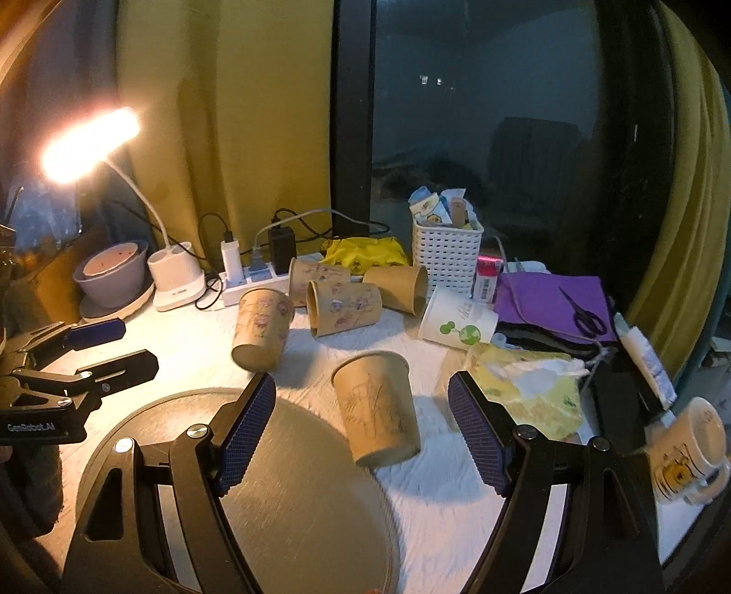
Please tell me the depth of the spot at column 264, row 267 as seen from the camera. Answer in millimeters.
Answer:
About 450 millimeters.
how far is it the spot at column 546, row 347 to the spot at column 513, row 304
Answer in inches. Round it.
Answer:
About 3 inches, straight-line.
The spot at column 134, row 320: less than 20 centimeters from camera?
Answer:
no
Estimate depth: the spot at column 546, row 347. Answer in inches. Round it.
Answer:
Maybe 12 inches.
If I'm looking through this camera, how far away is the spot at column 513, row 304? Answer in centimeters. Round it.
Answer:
About 35 centimeters.
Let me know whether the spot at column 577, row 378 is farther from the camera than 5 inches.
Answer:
yes
